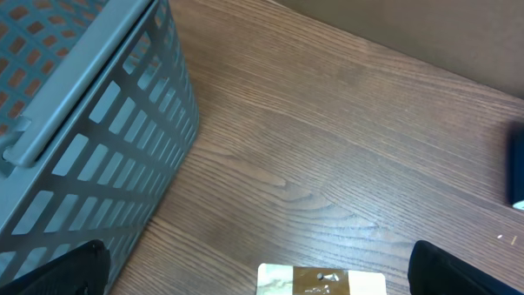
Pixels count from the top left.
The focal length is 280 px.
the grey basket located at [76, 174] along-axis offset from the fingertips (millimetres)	74
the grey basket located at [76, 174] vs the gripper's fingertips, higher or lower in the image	higher
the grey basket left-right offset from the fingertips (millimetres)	left 106
